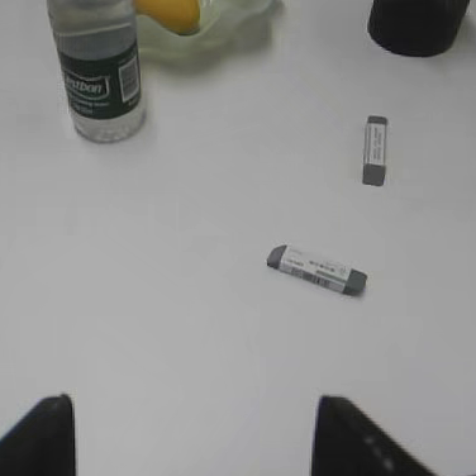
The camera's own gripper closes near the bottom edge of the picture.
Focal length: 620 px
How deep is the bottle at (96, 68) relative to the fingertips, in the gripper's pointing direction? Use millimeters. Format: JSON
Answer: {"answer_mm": 358}
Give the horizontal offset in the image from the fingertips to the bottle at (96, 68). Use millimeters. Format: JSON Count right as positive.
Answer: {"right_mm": -62}
